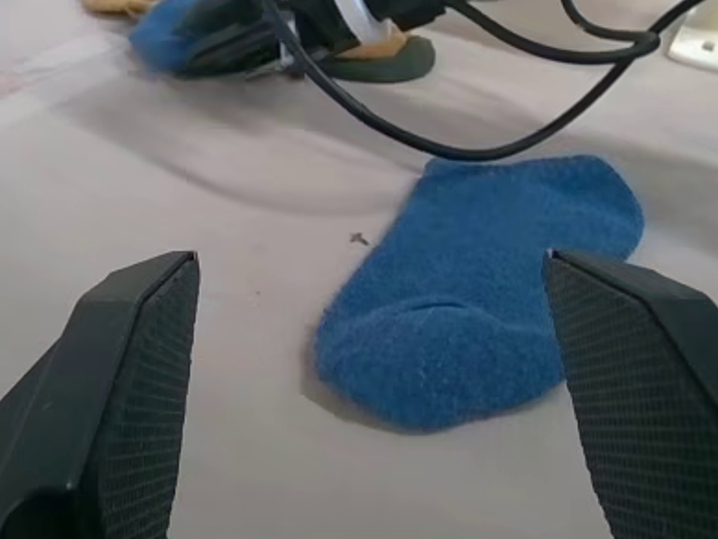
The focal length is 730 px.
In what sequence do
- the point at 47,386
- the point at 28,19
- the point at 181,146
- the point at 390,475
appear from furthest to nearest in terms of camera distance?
the point at 28,19 > the point at 181,146 > the point at 390,475 > the point at 47,386

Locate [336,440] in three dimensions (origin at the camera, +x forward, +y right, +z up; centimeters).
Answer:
(20.4, -0.6, -4.7)

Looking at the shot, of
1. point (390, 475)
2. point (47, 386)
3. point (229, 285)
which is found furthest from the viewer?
point (229, 285)

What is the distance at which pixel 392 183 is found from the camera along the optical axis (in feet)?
1.05

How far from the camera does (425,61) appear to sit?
426 millimetres

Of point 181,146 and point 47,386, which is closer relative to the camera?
point 47,386

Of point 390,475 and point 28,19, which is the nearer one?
point 390,475

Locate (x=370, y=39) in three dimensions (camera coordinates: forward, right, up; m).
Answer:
(0.338, 0.005, 0.108)

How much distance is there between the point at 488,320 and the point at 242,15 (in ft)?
0.68

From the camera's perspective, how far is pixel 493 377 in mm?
217

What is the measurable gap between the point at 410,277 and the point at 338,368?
5.1cm

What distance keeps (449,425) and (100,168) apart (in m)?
0.18

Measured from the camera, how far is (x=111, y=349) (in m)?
0.07

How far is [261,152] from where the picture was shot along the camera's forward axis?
32.8cm

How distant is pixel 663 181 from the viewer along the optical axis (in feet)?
1.15

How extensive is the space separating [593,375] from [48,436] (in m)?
0.06

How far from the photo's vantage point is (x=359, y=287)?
0.832 feet

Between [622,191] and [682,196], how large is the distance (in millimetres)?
43

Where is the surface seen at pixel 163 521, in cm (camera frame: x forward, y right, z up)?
(8.2, -2.2, -2.8)

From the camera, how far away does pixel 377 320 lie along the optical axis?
0.23m

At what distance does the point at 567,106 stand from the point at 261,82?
0.17 m

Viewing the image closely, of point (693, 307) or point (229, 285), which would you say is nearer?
point (693, 307)

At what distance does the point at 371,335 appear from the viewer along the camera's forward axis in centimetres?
22.6
